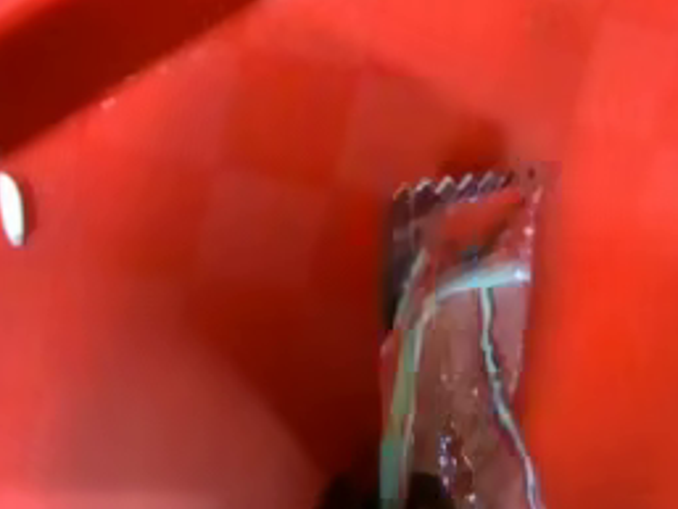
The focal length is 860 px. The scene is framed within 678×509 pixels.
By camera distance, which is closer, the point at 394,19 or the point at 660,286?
the point at 394,19

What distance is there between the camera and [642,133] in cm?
10.3

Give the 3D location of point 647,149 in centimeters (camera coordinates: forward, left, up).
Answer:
(10.4, -3.8, 1.3)

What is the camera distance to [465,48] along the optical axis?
0.093 meters

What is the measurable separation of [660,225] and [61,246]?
0.072 m

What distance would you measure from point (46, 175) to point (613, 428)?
3.14 inches

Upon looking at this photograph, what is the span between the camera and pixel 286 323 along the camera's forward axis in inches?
3.84

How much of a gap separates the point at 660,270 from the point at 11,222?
78 mm

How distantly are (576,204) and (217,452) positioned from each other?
5.2cm

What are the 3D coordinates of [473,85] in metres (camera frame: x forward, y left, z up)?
(0.094, -0.015, 0.019)

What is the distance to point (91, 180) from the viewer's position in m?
0.086

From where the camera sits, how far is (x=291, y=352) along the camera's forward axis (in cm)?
9.9

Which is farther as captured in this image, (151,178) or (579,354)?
(579,354)

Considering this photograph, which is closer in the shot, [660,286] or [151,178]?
[151,178]

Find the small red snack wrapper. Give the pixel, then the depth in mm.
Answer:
(468, 373), 100 mm

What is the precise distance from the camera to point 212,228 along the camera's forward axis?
91mm

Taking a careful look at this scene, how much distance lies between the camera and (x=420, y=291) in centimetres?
9.5

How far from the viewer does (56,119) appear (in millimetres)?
82
